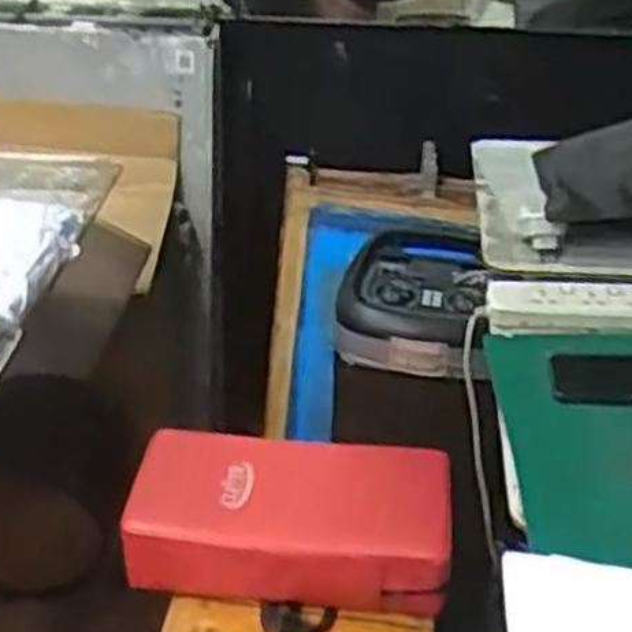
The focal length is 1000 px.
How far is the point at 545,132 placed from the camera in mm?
1662

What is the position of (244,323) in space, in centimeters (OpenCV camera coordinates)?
(-14.1, 1.4, 195.8)

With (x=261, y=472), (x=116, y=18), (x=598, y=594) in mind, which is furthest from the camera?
(x=116, y=18)

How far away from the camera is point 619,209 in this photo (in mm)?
1316

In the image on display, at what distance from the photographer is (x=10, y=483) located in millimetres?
1906

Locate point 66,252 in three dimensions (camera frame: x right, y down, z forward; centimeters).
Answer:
(-32.2, -8.2, 127.6)

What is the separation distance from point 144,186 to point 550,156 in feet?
2.320

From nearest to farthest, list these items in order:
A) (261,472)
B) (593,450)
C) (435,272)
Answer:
1. (593,450)
2. (261,472)
3. (435,272)

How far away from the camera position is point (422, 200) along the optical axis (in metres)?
1.840

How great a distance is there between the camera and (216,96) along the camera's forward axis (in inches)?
70.41

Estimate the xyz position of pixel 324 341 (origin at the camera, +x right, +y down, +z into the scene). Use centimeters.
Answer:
(1.6, 4.7, 186.7)

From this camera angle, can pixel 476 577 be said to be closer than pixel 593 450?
No

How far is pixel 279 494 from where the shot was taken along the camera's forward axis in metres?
1.295

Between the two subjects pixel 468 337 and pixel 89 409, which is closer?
pixel 468 337

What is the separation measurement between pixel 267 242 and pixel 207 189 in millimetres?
183

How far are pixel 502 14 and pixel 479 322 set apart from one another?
4.089ft

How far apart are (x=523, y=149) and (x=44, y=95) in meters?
0.910

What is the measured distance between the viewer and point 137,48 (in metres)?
1.754

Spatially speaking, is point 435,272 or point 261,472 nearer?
point 261,472

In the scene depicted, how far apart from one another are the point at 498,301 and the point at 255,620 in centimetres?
48.8

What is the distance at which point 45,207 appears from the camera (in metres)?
1.317

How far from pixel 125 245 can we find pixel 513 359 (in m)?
0.691

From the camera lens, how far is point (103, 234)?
1617 mm
